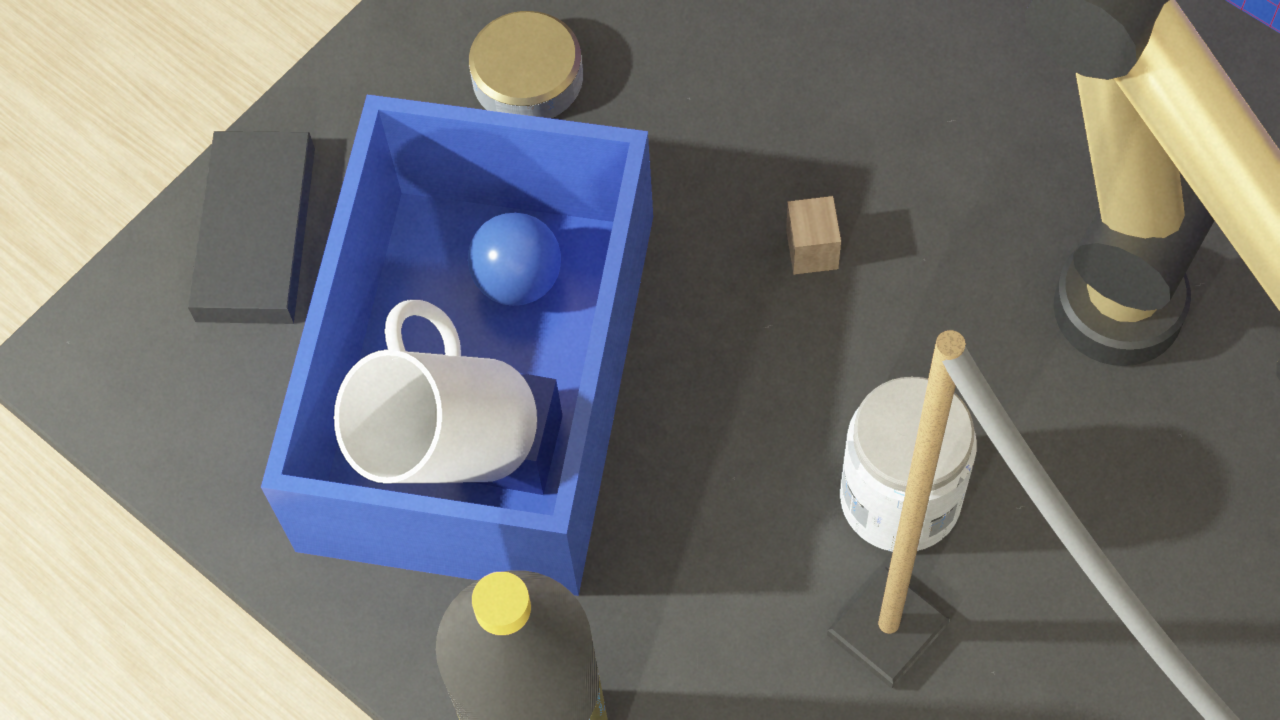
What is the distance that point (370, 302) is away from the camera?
152.9 centimetres

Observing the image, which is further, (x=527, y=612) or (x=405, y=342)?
(x=405, y=342)

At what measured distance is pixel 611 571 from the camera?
1.446 meters

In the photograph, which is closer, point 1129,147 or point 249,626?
point 1129,147

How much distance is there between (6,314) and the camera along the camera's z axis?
250.7cm

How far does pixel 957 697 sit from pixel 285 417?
1.576 ft

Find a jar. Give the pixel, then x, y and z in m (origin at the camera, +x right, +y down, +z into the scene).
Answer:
(890, 460), at (0.160, 0.064, 1.344)

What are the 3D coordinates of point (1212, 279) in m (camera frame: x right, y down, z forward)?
(0.414, -0.058, 1.524)

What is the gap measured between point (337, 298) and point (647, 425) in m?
0.236

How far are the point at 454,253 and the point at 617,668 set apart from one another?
34.0cm

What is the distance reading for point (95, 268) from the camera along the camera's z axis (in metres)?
1.563

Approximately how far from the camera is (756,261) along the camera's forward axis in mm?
1545

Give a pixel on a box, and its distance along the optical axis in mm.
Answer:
(252,227), 1543 mm

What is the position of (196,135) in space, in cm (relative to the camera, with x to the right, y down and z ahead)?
(-54.9, -27.8, 260.5)

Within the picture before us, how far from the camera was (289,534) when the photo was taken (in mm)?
1428

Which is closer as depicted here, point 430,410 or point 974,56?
point 430,410

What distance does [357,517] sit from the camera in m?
1.372

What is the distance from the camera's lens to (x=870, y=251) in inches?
60.81

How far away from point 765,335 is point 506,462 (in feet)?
0.802
